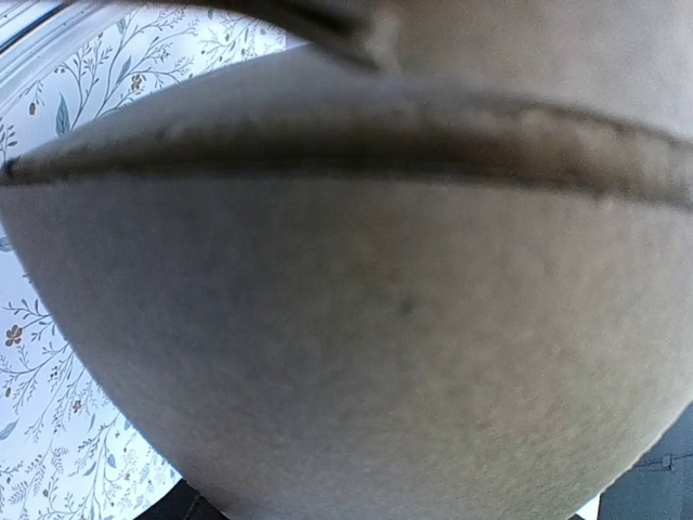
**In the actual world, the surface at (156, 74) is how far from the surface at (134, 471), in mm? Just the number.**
509

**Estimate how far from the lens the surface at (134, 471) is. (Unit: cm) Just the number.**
40.2

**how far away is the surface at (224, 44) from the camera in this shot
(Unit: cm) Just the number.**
41.1

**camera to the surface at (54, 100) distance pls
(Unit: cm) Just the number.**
19.4

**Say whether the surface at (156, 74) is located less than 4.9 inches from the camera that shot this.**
no

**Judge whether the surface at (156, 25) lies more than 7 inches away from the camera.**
yes

